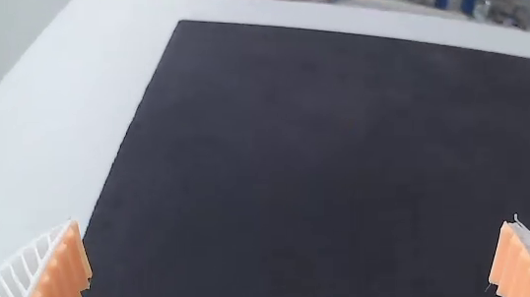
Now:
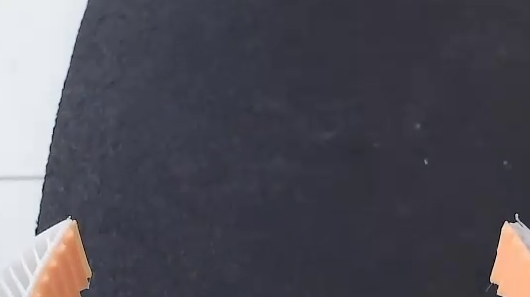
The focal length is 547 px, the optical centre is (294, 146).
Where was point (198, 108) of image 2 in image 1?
[196, 288]
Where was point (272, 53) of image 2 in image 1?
[262, 252]
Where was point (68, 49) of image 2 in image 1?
[85, 218]
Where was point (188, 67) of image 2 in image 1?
[190, 254]
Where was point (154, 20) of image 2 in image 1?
[163, 209]
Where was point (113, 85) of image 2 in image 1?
[124, 256]
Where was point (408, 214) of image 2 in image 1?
out of view
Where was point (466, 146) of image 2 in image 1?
out of view
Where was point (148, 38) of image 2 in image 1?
[157, 224]
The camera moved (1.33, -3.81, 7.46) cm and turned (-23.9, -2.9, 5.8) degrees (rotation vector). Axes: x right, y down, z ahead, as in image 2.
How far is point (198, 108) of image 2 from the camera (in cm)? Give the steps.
In image 1: (196, 288)
Lens distortion: too large to triangulate
Depth ≈ 41.5 cm
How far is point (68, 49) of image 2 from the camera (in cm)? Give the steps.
In image 1: (85, 218)
Lens distortion: too large to triangulate
Depth ≈ 45.4 cm
